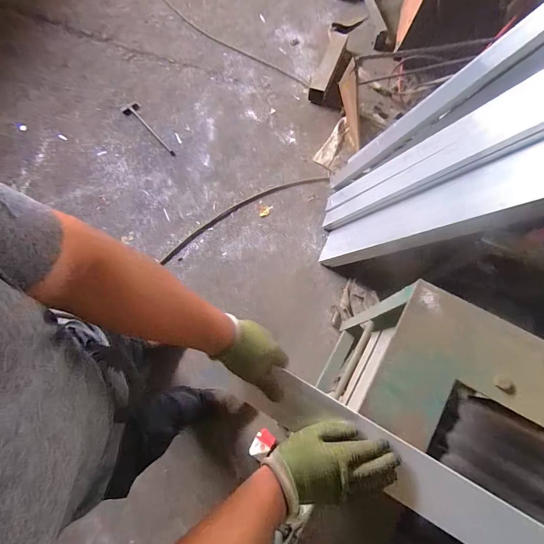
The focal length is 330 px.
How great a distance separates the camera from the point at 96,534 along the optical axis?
3.896 ft

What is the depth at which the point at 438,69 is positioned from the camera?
53.00 inches

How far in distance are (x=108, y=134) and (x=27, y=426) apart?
1.633 metres

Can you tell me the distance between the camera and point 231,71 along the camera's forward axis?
5.544 feet

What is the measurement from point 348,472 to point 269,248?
1.048 meters

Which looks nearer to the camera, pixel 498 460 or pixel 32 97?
pixel 498 460

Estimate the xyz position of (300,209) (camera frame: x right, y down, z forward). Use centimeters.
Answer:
(12.3, -27.4, 145.1)

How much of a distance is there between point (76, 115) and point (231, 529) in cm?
186.4

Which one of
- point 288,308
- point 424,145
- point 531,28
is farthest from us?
point 288,308

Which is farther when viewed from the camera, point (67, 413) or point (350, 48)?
point (350, 48)

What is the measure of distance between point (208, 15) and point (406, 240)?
150.6cm

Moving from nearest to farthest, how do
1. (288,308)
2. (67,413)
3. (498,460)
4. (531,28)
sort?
(67,413)
(498,460)
(531,28)
(288,308)

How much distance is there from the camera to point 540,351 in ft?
1.892

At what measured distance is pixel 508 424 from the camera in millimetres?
543

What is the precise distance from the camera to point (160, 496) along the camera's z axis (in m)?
1.283

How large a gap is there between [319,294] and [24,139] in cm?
157.2

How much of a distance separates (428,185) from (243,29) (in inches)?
51.24

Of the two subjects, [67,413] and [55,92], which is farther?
[55,92]

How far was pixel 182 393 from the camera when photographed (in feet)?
3.768

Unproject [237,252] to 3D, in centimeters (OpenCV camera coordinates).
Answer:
(-15.2, -8.6, 144.1)

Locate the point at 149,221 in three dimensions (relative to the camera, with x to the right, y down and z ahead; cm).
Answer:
(-55.0, -22.7, 149.3)

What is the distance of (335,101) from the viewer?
158.9cm

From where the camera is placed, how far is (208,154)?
1483 mm
